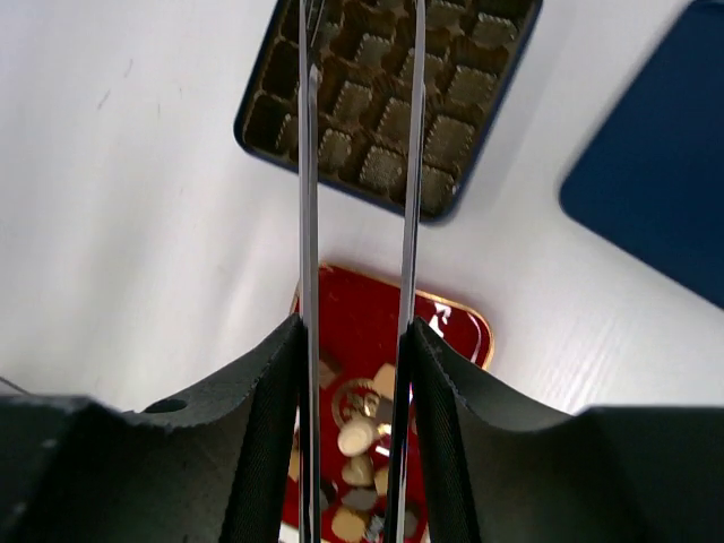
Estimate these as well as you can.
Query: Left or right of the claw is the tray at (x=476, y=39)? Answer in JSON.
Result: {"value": "right"}
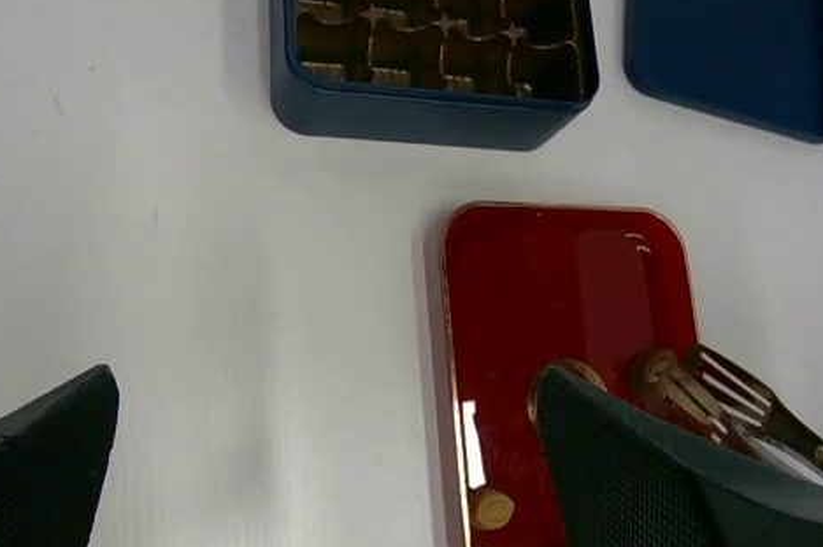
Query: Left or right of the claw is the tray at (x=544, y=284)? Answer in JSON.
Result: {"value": "right"}
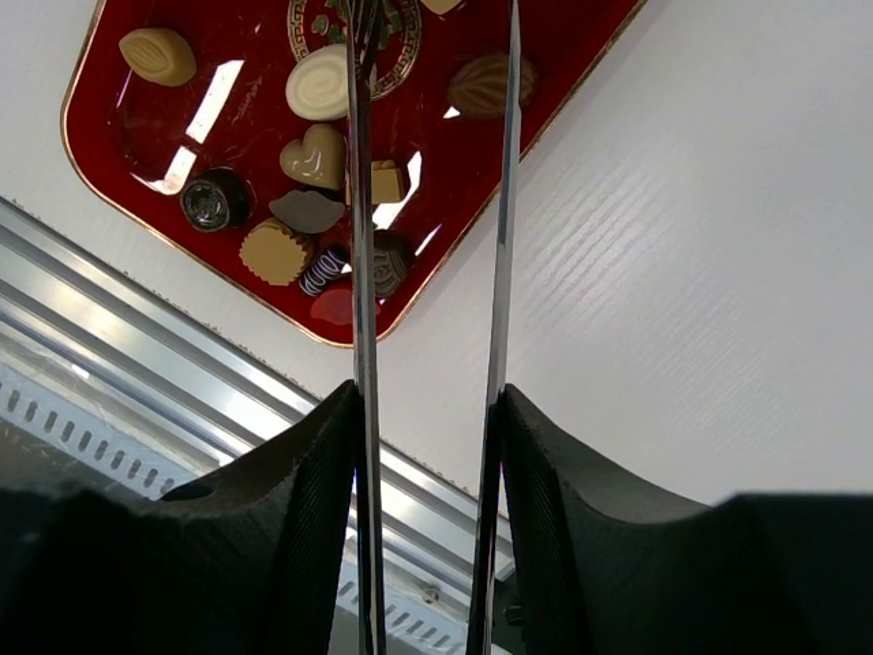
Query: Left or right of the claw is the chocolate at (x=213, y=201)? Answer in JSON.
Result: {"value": "left"}
